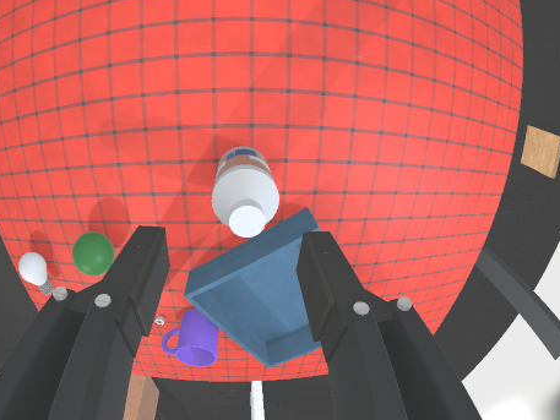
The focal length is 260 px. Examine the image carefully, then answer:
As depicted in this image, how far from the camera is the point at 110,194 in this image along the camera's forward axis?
315 millimetres

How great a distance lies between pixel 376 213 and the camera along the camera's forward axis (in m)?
0.40

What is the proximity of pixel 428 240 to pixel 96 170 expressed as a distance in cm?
56.6

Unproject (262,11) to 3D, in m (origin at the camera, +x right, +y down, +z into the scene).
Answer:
(-0.011, -0.233, 0.248)

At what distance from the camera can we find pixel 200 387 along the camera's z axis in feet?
6.64

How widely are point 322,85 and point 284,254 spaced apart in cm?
24.7

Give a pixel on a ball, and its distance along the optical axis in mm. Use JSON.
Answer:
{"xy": [92, 254], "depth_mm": 289}

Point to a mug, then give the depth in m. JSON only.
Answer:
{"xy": [194, 336], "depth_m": 0.376}

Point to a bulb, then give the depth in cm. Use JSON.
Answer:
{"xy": [34, 271], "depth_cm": 30.0}

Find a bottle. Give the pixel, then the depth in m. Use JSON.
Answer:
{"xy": [244, 191], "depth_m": 0.224}

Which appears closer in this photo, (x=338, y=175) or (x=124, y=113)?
(x=124, y=113)

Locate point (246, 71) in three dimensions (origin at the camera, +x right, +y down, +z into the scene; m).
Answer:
(-0.035, -0.163, 0.279)

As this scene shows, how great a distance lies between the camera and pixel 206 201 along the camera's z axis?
344 mm

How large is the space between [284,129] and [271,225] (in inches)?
5.43

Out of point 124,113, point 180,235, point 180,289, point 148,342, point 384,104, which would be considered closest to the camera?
point 124,113

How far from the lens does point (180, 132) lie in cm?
29.8

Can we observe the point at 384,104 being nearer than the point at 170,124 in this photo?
No

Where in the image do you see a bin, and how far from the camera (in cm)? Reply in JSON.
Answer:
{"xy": [259, 293], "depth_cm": 42.9}

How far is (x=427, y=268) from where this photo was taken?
18.92 inches

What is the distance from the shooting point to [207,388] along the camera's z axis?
6.712 ft

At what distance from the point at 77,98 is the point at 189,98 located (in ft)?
0.52

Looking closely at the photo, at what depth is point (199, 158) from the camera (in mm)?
316
